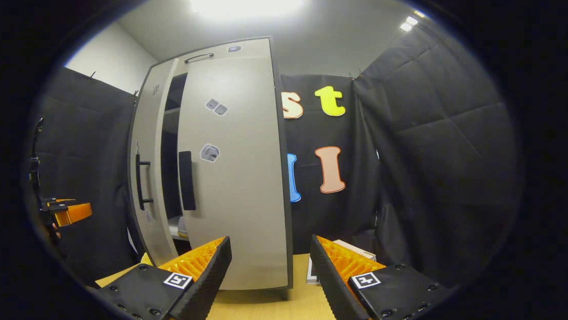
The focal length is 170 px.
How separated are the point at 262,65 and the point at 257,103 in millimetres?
160

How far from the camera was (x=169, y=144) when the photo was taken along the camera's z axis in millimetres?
613

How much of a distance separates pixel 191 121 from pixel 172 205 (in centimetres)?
49.5

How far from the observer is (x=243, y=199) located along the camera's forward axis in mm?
352

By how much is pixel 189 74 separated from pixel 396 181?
1059 millimetres

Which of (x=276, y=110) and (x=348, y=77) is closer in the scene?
(x=276, y=110)

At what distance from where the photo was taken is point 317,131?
3.454ft

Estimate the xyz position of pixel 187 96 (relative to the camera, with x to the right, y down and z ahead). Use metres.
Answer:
(-0.238, -0.186, 0.330)

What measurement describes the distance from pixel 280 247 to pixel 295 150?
73.2cm

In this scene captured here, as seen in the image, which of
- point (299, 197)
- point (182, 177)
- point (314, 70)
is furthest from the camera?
point (314, 70)

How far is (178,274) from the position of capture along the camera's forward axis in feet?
0.182

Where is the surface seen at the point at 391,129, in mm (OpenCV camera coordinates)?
(602, -205, 759)

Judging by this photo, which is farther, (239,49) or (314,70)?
(314,70)

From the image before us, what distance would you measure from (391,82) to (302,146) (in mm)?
738

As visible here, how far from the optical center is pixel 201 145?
333 mm

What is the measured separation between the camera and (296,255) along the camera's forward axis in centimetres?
82.9

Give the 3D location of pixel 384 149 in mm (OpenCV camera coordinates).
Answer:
(616, -83, 869)

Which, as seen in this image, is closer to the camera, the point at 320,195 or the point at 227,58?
the point at 227,58

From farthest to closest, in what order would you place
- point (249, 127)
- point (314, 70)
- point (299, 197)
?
point (314, 70) > point (299, 197) > point (249, 127)

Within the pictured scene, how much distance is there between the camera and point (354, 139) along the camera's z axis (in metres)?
1.058

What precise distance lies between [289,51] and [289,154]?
1098 millimetres

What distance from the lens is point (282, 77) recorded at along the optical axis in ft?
3.695

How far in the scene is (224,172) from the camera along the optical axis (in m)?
0.345
